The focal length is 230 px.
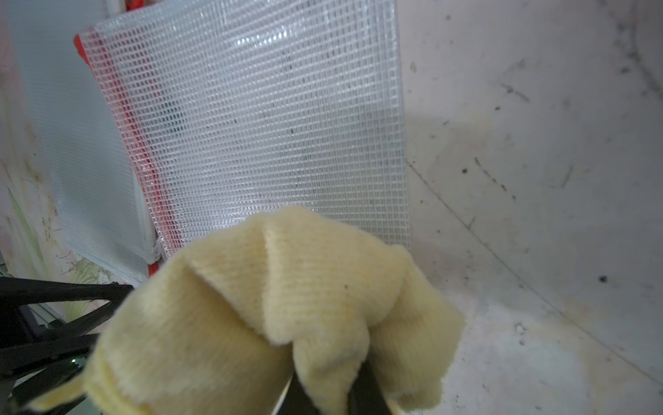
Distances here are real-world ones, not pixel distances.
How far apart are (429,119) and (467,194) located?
0.033 m

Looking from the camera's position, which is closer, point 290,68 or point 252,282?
point 252,282

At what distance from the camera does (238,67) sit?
0.409ft

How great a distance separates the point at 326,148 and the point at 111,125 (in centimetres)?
18.0

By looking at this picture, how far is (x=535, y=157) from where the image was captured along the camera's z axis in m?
0.086

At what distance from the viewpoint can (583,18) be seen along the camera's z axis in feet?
0.239

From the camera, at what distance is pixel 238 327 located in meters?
0.070

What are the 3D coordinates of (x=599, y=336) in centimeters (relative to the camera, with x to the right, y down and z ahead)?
(10.9, 4.9, 9.3)

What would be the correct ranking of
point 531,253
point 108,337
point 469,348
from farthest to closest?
1. point 469,348
2. point 531,253
3. point 108,337

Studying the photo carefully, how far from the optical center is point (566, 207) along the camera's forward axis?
3.40 inches

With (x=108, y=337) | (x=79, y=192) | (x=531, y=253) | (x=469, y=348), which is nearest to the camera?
(x=108, y=337)

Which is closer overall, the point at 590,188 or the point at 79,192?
the point at 590,188

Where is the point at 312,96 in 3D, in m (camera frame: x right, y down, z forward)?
(-0.008, -0.049, 0.113)

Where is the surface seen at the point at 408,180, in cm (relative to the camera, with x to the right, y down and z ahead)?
(3.6, -1.0, 10.6)

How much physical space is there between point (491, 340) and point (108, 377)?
0.476 ft

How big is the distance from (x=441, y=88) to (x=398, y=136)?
0.075 ft

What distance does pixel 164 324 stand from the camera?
6.2cm

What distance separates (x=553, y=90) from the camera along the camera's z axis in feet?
0.262

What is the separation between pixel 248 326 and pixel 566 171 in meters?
0.120

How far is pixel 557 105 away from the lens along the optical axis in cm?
8.0

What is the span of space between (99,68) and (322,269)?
219 mm

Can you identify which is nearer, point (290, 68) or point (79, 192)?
point (290, 68)

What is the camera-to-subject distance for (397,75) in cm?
9.7
